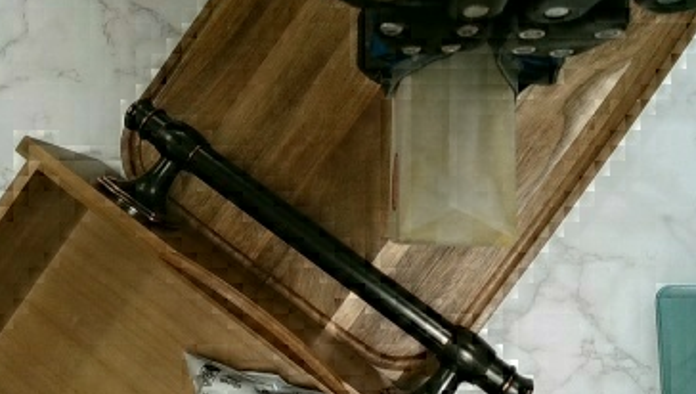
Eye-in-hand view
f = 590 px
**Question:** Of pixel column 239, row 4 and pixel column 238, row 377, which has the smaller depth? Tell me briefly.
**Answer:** I'd say pixel column 238, row 377.

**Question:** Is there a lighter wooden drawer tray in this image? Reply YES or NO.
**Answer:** YES

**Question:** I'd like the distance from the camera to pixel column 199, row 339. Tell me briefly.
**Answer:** About 0.442 meters from the camera.

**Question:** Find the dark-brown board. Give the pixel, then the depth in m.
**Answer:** column 285, row 100, 0.458 meters

